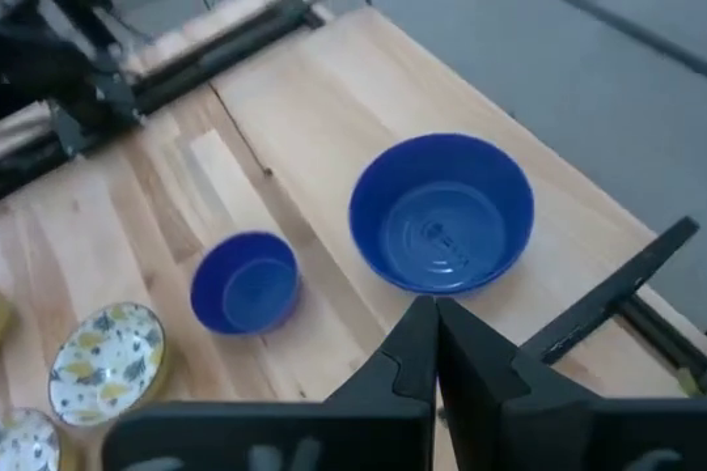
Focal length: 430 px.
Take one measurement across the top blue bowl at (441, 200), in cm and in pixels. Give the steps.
True size ~ 12.0 cm
Opposite edges: (350, 213), (532, 213)
Size in the image = 532 - 350 = 182 px
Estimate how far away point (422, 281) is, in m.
0.289
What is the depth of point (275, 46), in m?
0.728
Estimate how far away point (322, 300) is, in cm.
48.2
